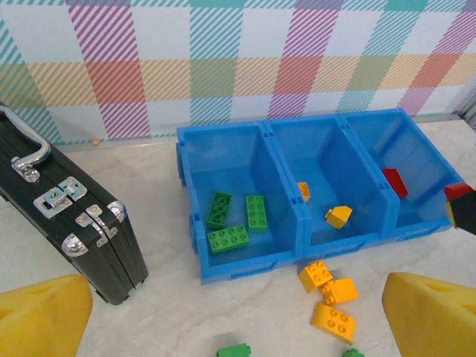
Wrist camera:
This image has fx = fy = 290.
- From the camera's view, if a tape measure were pulled out from the yellow lego seen at (329, 320) to reach the gripper, which way would it extend, right or left?
- left
- Before grasping, the arm should get the black case seen at (83, 221) into the image centre. Should the camera yaw right or left?
- left
